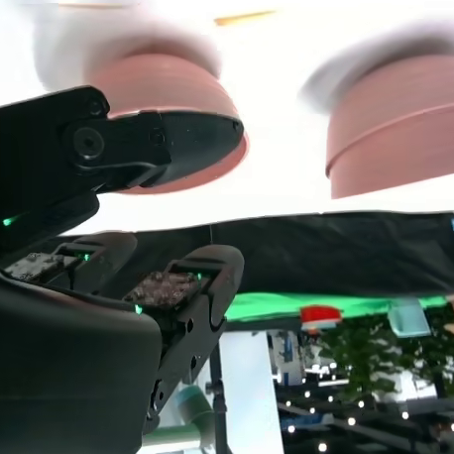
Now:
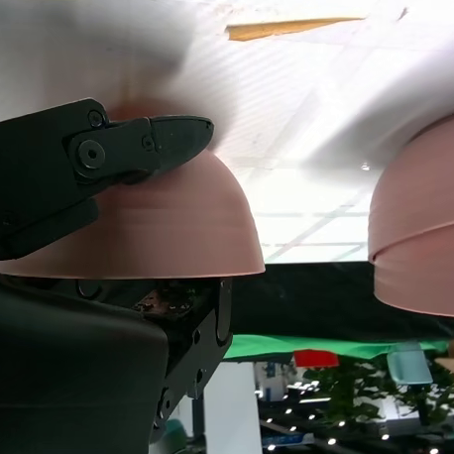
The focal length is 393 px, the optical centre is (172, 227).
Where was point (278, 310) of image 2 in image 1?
[284, 272]
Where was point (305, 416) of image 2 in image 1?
[324, 398]
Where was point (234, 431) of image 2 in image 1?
[252, 402]
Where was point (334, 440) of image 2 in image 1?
[354, 420]
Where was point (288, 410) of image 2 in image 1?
[307, 394]
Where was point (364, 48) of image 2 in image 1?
[300, 24]
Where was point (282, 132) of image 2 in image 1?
[258, 87]
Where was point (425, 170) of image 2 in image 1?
[357, 106]
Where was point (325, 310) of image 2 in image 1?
[327, 270]
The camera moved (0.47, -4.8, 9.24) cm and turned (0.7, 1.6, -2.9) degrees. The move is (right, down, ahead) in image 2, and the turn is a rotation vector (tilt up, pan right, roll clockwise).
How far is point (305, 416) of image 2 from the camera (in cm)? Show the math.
In image 1: (324, 398)
Lens distortion: small
With the camera's turn undone = (324, 398) rotated by (-0.7, -1.6, 2.9) degrees = (303, 409)
Parallax in y = 409 - 416 = -7 px, too small to triangulate
Depth ≈ 491.1 cm
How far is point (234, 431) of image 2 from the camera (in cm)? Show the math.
In image 1: (252, 402)
Lens distortion: small
With the camera's turn undone = (252, 402) rotated by (-0.7, -1.6, 2.9) degrees = (232, 410)
Parallax in y = 410 - 431 = -21 px
Pixels from centre = 410 - 227 = 183 px
Depth = (focal length * move down - pixels from centre * move ahead) / parallax = (393 * (-4.8) - 183 * 9.24) / (-21) = (-1886.4 - 1690.92) / (-21) = -3577.32 / (-21) = 170.3 cm
